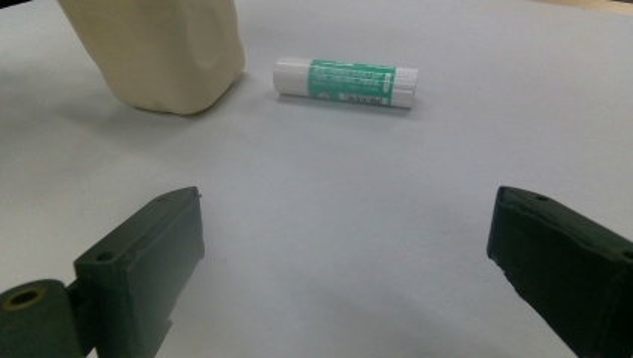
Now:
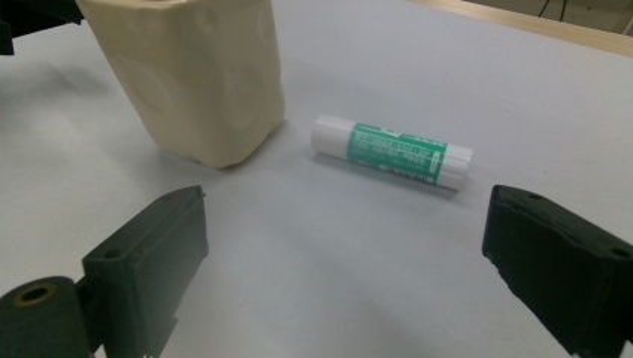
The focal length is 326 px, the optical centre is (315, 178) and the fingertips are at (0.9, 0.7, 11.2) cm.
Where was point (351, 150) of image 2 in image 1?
[312, 83]
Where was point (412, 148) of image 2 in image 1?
[366, 74]
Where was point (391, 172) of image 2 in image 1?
[350, 99]
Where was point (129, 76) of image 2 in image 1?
[86, 22]
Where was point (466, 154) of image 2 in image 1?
[413, 73]
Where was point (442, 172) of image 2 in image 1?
[394, 90]
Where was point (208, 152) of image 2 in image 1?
[176, 100]
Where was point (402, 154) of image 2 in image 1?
[358, 79]
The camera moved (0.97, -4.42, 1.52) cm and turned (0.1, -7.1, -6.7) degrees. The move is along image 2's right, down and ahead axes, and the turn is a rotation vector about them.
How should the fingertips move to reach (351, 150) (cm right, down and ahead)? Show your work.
In image 1: (312, 83)
Lens distortion: small
Without the rotation = (312, 83) rotated by (-0.1, 7.1, 6.7) degrees = (364, 85)
Disparity in y = 85 - 150 = -65 px
Pixels from centre = 85 - 178 = -93 px
Depth = (focal length * move down - pixels from centre * move ahead) / disparity = (326 * (-4.42) - (-93) * 1.52) / (-65) = (-1440.92 - (-141.36)) / (-65) = -1299.56 / (-65) = 20.0 cm
Right of the camera = (x - centre x) * depth / focal length = (351 - 315) * 20.0 / 326 = 2.2 cm
Down from the camera = (y - centre y) * depth / focal length = (150 - 178) * 20.0 / 326 = -1.7 cm
Offset = (right, down, depth) - fingertips = (2.2, -1.7, 20.0) - (0.9, 0.7, 11.2) = (1.3, -2.4, 8.8) cm
If I closed now, would that point be between the fingertips? no
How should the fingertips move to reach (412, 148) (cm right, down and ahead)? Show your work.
In image 1: (366, 74)
Lens distortion: small
Without the rotation = (366, 74) rotated by (-0.1, 7.1, 6.7) degrees = (421, 81)
Disparity in y = 81 - 148 = -67 px
Pixels from centre = 81 - 178 = -97 px
Depth = (focal length * move down - pixels from centre * move ahead) / disparity = (326 * (-4.42) - (-97) * 1.52) / (-67) = (-1440.92 - (-147.44)) / (-67) = -1293.48 / (-67) = 19.3 cm
Right of the camera = (x - centre x) * depth / focal length = (412 - 315) * 19.3 / 326 = 5.7 cm
Down from the camera = (y - centre y) * depth / focal length = (148 - 178) * 19.3 / 326 = -1.8 cm
Offset = (right, down, depth) - fingertips = (5.7, -1.8, 19.3) - (0.9, 0.7, 11.2) = (4.8, -2.5, 8.1) cm
If I closed now, would that point be between the fingertips? no
